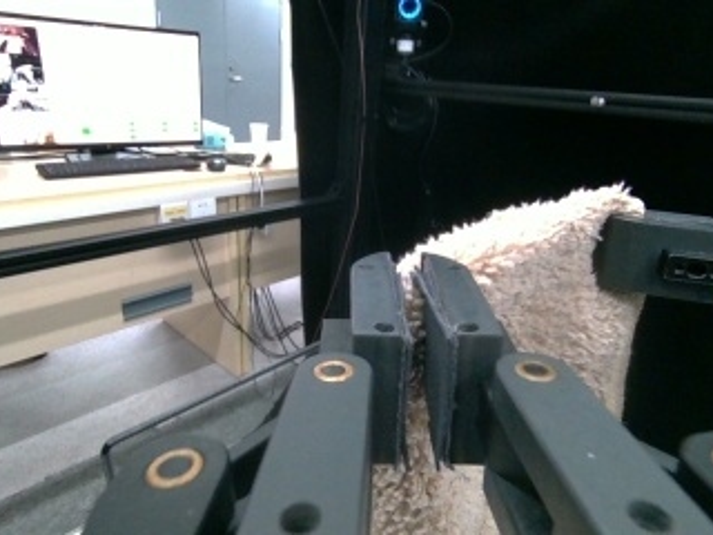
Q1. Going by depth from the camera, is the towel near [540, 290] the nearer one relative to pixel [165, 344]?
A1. Yes.

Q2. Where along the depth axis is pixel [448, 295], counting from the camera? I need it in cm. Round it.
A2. 9 centimeters.

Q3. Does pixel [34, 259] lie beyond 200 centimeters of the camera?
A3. No.

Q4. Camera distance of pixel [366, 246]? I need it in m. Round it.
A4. 1.46 meters.

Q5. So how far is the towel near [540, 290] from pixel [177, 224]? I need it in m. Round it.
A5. 1.01 meters.

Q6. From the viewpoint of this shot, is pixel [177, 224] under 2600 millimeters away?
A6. Yes.

